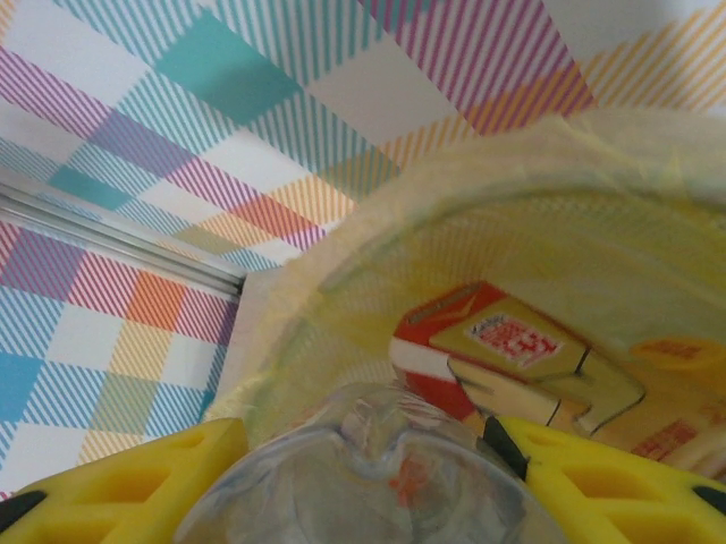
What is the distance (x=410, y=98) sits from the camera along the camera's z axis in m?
0.34

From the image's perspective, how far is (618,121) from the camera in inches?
5.15

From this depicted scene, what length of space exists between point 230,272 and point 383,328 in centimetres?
67.2

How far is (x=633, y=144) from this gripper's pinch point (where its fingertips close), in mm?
109

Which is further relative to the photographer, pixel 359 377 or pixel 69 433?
pixel 69 433

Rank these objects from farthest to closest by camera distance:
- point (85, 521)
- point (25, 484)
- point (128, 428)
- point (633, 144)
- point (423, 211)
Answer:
point (128, 428)
point (25, 484)
point (423, 211)
point (633, 144)
point (85, 521)

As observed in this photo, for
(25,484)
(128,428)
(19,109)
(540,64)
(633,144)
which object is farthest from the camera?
(128,428)

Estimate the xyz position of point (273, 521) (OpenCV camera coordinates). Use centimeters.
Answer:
(-1.3, 3.9, 7.0)

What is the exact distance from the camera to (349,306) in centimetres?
20.3

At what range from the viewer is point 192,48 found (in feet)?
1.07

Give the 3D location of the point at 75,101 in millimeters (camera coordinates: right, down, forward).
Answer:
(-262, -160, 409)

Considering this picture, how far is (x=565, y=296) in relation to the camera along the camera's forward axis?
0.604ft

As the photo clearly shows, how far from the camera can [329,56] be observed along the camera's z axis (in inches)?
12.44

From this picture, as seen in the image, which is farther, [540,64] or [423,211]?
[540,64]

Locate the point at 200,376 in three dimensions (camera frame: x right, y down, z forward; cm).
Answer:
(-28.8, 18.9, 81.2)

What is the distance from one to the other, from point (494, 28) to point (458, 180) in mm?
170

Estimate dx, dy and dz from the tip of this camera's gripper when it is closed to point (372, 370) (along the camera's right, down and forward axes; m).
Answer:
(0.006, 0.015, 0.139)

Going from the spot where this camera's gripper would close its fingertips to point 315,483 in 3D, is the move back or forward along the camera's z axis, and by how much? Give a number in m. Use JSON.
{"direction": "back", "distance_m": 0.018}

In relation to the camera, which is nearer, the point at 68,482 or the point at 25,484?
the point at 68,482

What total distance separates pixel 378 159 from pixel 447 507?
38.0 cm

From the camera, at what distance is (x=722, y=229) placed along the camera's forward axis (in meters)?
0.11

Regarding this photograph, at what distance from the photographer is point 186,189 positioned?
54.6cm

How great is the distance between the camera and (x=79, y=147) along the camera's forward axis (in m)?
0.49

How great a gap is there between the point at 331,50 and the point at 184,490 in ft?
1.02

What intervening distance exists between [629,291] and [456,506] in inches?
5.06

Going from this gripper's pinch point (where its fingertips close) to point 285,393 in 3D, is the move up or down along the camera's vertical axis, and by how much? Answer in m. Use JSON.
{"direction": "down", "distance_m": 0.022}

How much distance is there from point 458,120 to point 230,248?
18.39 inches
